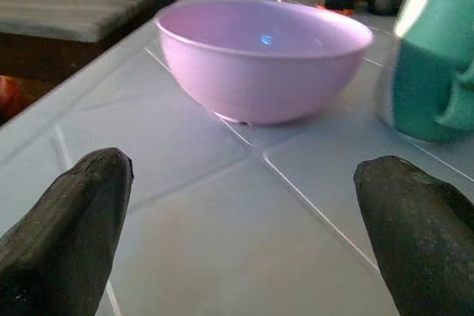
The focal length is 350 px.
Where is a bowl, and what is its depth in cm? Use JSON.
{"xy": [260, 62], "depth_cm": 19.0}
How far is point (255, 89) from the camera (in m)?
0.207
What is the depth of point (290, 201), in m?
0.180
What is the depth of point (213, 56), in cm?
20.0
